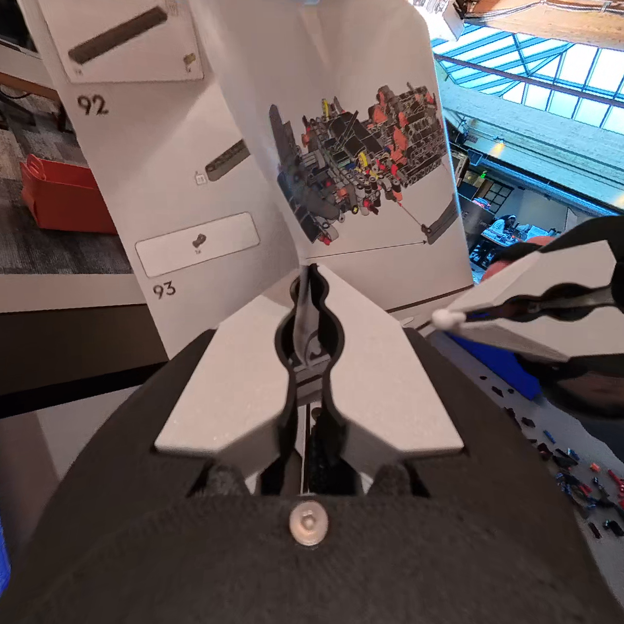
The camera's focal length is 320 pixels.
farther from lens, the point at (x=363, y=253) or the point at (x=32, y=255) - the point at (x=32, y=255)
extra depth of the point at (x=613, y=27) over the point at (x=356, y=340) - 2.976 m
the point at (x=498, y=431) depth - 0.067 m
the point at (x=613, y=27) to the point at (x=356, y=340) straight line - 5.096 m
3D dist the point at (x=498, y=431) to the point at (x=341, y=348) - 0.040 m
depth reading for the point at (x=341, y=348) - 0.089 m
